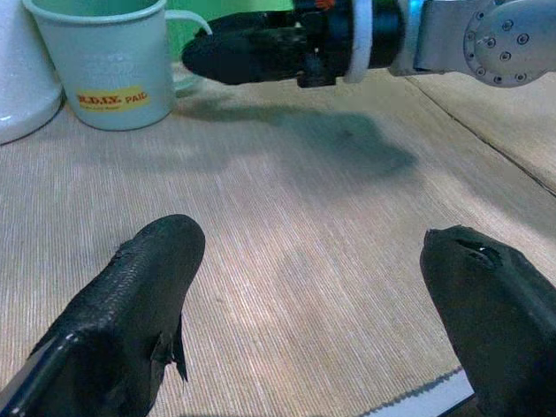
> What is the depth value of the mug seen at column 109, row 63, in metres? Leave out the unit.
0.231
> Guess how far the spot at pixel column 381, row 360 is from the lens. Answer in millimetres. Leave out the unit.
164
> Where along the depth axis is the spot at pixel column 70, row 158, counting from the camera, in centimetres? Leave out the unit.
23.9
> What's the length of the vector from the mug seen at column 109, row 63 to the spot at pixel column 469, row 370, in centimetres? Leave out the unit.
25.1
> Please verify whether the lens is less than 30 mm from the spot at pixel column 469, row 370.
no
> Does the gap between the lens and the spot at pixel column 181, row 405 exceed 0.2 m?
no
